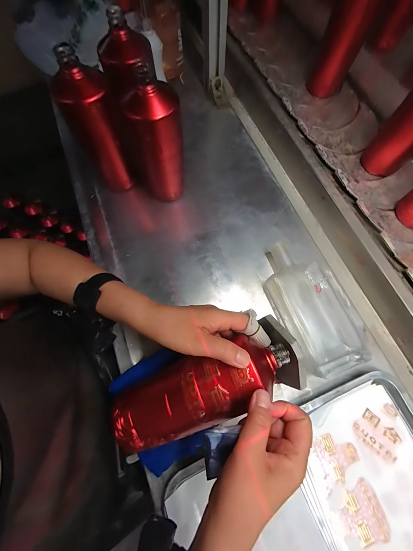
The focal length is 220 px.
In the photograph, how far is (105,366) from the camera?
36.2 centimetres

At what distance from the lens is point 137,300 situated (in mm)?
257

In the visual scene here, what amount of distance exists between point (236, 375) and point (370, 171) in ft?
1.683

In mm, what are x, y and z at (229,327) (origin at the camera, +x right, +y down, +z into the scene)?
(27, 61, 256)

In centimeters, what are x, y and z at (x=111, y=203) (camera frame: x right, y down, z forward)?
(-19.8, -15.1, 45.0)

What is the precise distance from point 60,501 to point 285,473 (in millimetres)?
203

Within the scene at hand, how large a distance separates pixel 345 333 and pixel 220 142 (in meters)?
0.526

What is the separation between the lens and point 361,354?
335 mm

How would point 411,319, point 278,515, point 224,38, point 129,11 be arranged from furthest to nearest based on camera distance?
point 129,11, point 224,38, point 411,319, point 278,515

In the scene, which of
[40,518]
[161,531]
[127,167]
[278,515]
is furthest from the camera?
[127,167]

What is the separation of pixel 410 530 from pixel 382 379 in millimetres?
189

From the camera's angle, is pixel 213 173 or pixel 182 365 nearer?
pixel 182 365

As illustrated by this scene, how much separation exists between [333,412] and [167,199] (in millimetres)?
479

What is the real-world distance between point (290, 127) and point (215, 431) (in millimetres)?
616

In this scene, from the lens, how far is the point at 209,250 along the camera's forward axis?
16.89 inches

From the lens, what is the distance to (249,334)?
268 mm

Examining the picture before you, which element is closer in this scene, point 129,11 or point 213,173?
point 213,173

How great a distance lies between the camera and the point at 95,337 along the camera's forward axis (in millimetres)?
276

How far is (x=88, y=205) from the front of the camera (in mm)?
452

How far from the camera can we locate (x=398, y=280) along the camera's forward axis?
15.08 inches

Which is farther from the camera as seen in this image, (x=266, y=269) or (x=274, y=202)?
(x=274, y=202)

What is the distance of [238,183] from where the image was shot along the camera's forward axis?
0.495 metres

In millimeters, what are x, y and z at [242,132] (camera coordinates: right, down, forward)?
(94, -372, 563)
